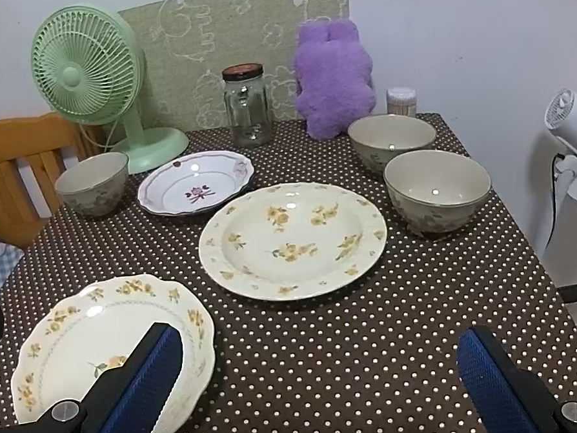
Loading items starting from the right side of the image, is the green fan loaded after or before the purple plush toy? Answer: After
Does the purple plush toy sit sideways between the green fan and the image's right edge? Answer: Yes
